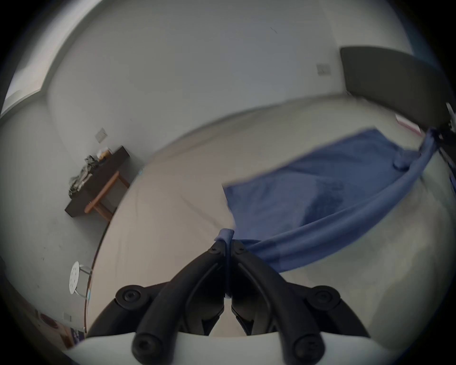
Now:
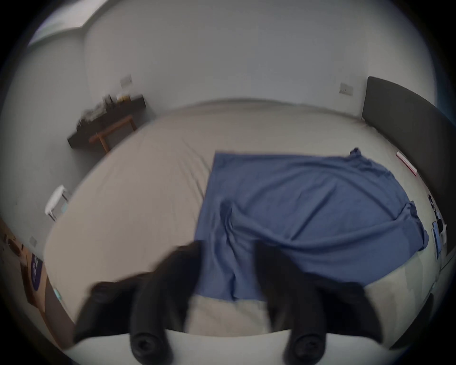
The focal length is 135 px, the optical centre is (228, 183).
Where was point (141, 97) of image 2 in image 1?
[121, 147]
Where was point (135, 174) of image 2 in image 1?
[145, 255]
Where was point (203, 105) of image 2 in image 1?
[186, 138]
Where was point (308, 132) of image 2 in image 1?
[311, 138]
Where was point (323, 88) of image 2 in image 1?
[300, 76]
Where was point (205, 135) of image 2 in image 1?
[202, 182]
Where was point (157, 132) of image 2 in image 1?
[150, 187]
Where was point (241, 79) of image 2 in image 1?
[216, 96]
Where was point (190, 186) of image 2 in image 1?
hidden
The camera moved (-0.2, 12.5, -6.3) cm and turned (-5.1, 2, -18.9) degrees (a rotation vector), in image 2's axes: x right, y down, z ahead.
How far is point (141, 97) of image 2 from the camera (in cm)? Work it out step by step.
In image 1: (121, 147)
Lens distortion: too large to triangulate
Estimated depth ≈ 101.8 cm
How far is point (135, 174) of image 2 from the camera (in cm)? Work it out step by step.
In image 1: (145, 255)
Lens distortion: too large to triangulate
Estimated depth ≈ 38.7 cm
